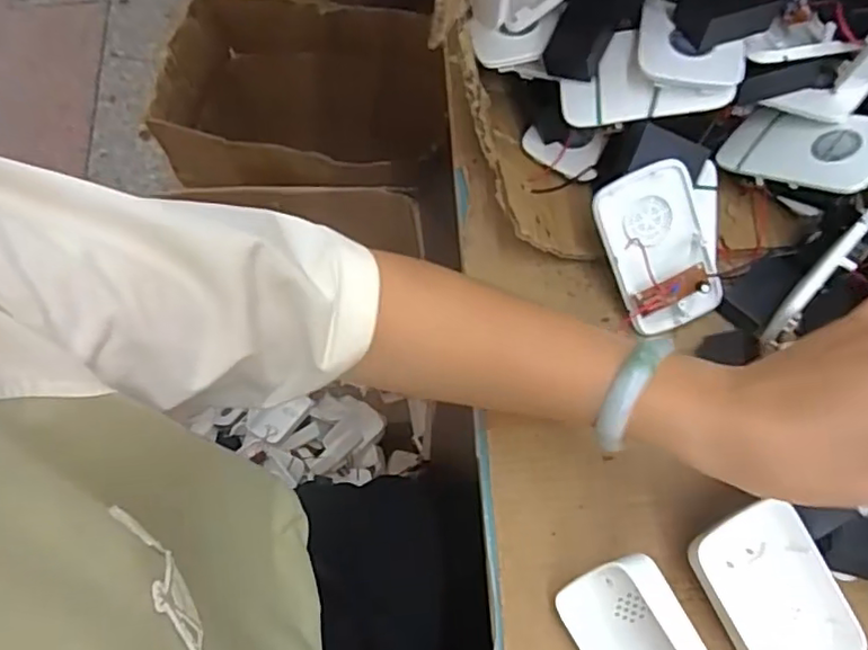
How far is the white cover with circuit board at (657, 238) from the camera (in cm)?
39.8
